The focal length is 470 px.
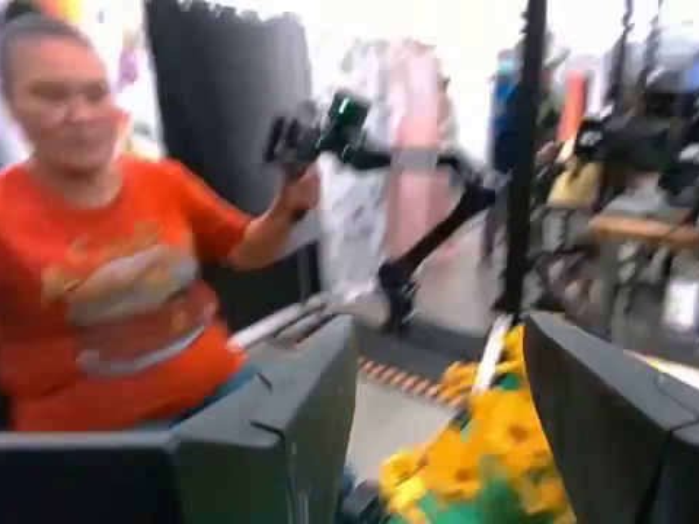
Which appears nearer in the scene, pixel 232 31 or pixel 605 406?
pixel 605 406

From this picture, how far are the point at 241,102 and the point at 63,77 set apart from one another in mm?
1630

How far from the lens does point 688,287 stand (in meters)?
2.529

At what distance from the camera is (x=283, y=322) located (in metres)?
2.852

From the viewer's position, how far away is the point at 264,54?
7.824 ft

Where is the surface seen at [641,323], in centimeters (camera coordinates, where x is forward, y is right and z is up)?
(231.8, 151.4, -32.1)

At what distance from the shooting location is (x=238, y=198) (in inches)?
94.98

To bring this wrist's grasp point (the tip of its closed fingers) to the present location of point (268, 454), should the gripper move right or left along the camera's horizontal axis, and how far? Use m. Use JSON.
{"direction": "left", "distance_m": 0.029}

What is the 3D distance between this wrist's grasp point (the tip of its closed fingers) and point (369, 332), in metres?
2.606

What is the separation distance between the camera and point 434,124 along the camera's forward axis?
11.630 feet

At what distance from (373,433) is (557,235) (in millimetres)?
1231

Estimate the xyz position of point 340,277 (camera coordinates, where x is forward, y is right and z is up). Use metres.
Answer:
(3.066, -0.053, -0.098)

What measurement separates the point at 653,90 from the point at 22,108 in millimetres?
915

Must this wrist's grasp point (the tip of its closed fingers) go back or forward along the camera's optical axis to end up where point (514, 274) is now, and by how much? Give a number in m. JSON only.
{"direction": "forward", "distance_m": 0.678}

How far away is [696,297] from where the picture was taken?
2430 millimetres

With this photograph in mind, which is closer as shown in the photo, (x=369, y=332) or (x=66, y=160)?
(x=66, y=160)

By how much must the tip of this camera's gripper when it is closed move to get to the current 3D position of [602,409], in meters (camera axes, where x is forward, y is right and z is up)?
(-0.037, 0.020, -0.005)

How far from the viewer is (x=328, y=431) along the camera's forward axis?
8.5cm

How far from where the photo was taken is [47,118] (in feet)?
2.588

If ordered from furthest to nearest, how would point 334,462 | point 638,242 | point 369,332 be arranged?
point 369,332
point 638,242
point 334,462

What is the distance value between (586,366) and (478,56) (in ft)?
13.118

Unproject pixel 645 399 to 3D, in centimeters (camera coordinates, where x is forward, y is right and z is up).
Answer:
(6.3, 4.2, -2.0)

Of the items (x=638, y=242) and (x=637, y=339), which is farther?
(x=637, y=339)

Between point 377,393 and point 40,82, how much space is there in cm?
171.6

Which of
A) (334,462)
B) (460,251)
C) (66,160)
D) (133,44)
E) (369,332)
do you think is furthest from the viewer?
(460,251)

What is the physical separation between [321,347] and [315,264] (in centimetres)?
293.0

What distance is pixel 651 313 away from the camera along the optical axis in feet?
7.956
